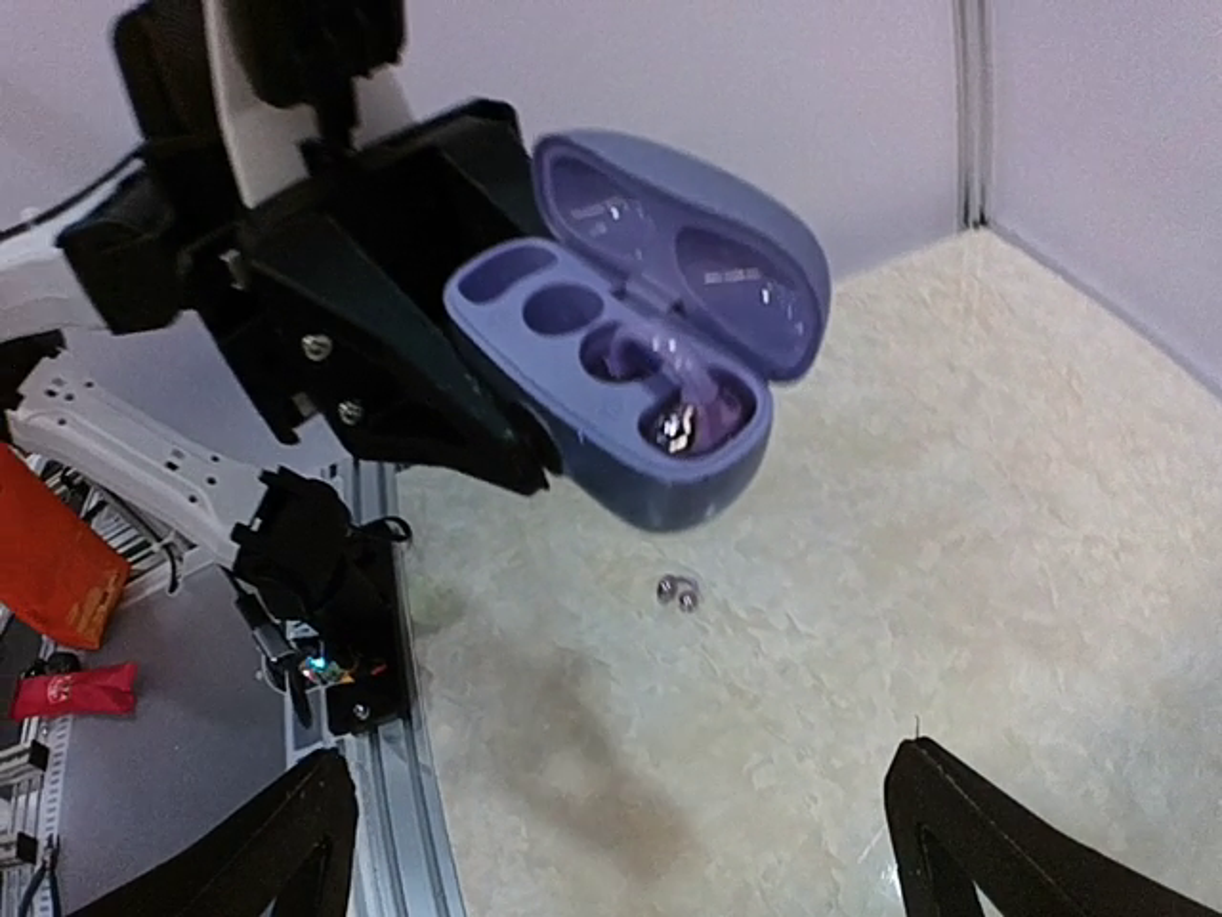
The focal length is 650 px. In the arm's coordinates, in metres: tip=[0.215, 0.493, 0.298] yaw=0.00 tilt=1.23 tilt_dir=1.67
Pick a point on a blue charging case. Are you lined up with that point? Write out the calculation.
Blue charging case: at (642, 329)
Spot straight below the gripper: (763, 912)
Error right in the image ≈ 0.017 m (as if seen from straight overhead; perspective puts the point's pixel left of the landing spot)
Error up in the image ≈ 0.056 m
Image right, in the arm's axes = (cos(yaw), sin(yaw)) = (cos(0.00), sin(0.00)) = (1.000, 0.000)
Image up, in the arm's axes = (-sin(yaw), cos(yaw)) = (0.000, 1.000)
Move = error right × image right + error up × image up = 0.017 × (1.000, 0.000) + 0.056 × (0.000, 1.000) = (0.017, 0.056) m
Target = tip + move = (0.215, 0.493) + (0.017, 0.056) = (0.232, 0.549) m
Distance to move = √(0.017² + 0.056²) = 0.059 m
Lined up (within 0.02 m)? 0.059 ≥ 0.02, so no
